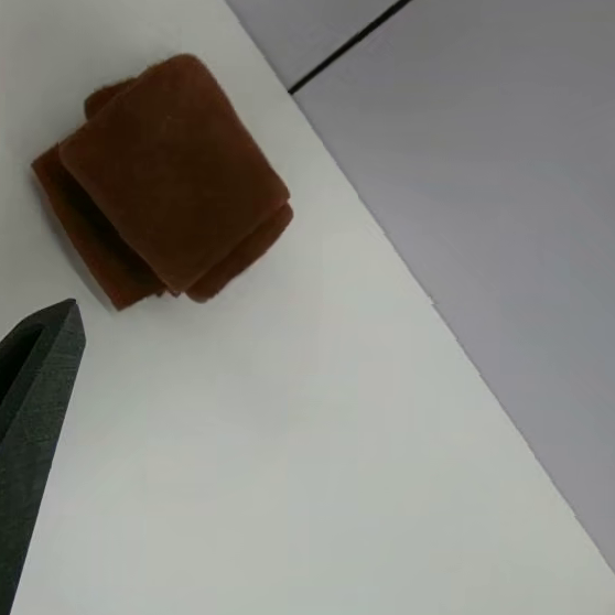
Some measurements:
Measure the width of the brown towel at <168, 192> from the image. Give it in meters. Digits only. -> 0.088
